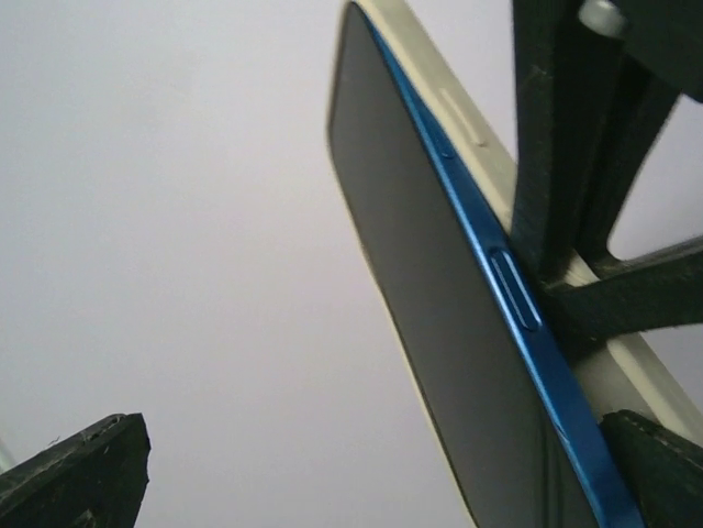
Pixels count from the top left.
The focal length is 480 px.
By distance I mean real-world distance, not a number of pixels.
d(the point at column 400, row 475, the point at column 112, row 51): 52 centimetres.
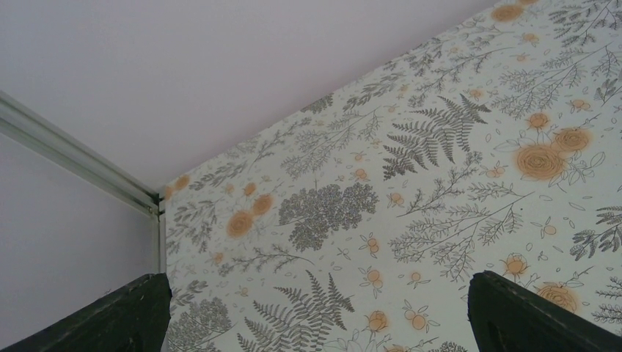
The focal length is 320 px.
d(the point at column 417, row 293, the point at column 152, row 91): 42 centimetres.
